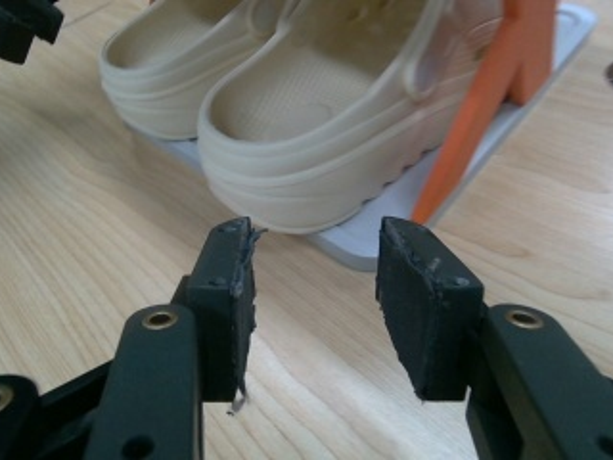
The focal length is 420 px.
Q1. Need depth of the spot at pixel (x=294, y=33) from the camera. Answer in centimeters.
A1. Estimated at 22.0 cm.

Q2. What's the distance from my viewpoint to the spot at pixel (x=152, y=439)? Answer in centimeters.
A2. It's about 4.7 cm away.

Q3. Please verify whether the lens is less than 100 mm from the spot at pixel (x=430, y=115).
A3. no

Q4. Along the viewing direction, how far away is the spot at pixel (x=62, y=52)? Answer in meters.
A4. Depth: 0.389 m.

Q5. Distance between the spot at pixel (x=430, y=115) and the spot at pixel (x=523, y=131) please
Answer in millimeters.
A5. Just about 79 mm.

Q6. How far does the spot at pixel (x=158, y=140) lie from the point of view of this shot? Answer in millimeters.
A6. 276 mm from the camera.

